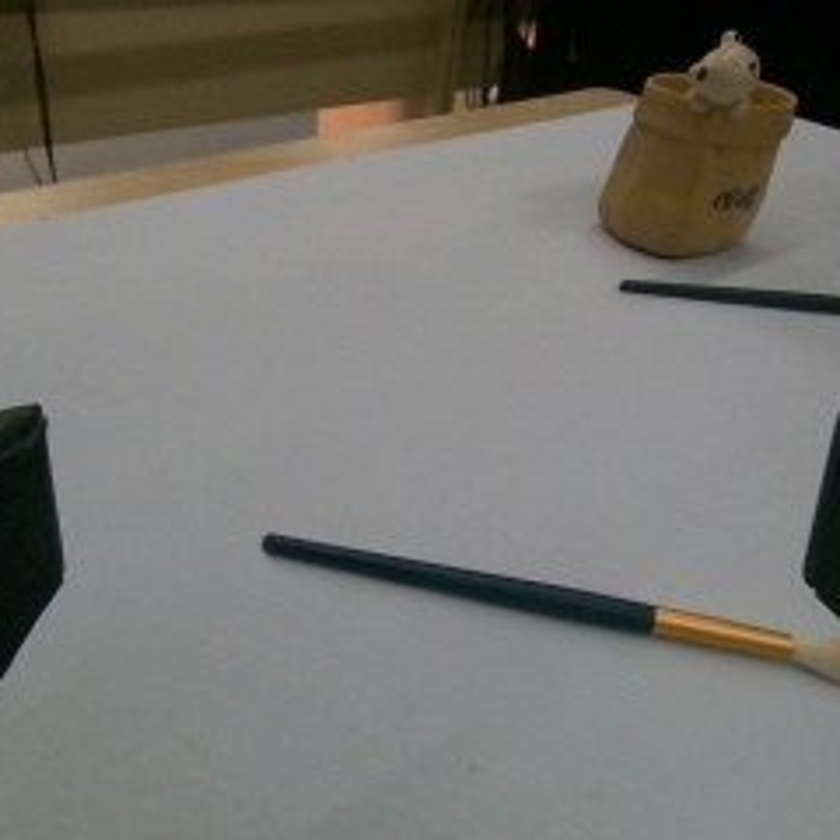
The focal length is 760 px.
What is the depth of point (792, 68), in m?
1.085
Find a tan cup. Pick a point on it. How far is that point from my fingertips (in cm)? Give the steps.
Where the fingertips would meet: pixel (420, 433), depth ≈ 11.2 cm
Tan cup: pixel (691, 166), depth ≈ 36.9 cm
Ahead = object depth - fingertip depth = 36.9 - 11.2 = 25.7 cm
Right of the fingertips ≈ 15.5 cm
Down from the fingertips ≈ -12.6 cm
Total distance = √(ahead² + right² + down²) = √(25.7² + 15.5² + (-12.6)²) = 32.5 cm
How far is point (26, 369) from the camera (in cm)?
28.5
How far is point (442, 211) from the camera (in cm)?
43.3
